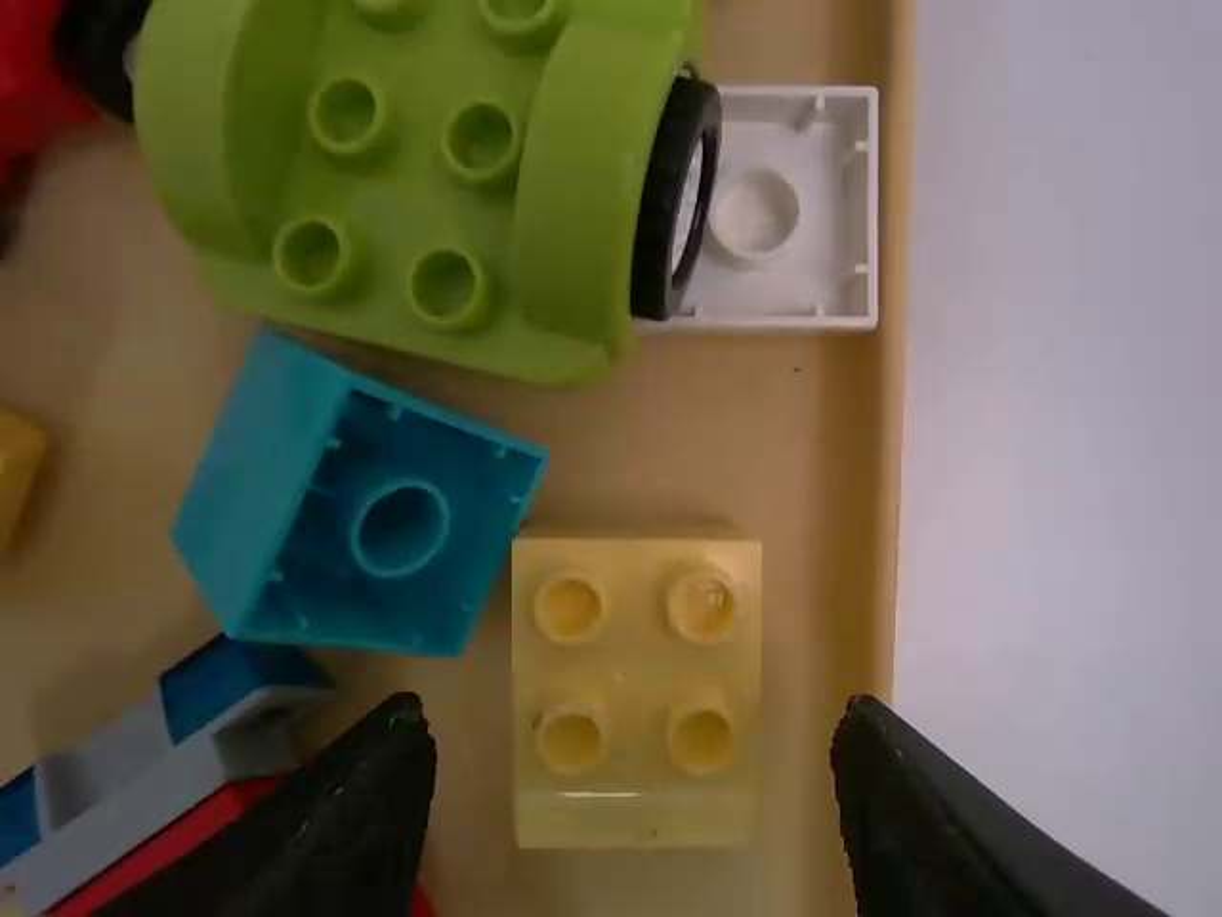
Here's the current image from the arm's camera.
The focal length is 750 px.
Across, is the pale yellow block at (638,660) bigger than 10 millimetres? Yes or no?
Yes
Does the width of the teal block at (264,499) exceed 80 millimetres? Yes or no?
No
